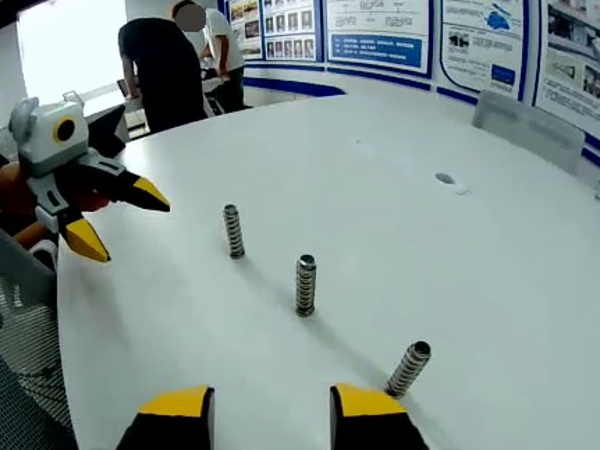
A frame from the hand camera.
Q1. Say the depth of the spot at <320, 308>. In centimeters, please. No need to be exact.
A1. 25 centimeters.

Q2. Please give distance of the spot at <320, 308> from the spot at <233, 411>. In centimeters, please. No need to be exact.
A2. 12 centimeters.

Q3. Which of these two is further from the camera: the spot at <205, 407>, the spot at <359, 13>?
A3. The spot at <359, 13>.

Q4. Could you work out the distance between the spot at <468, 376> and the spot at <506, 326>? In centimeters, please. No need to be exact.
A4. 8 centimeters.

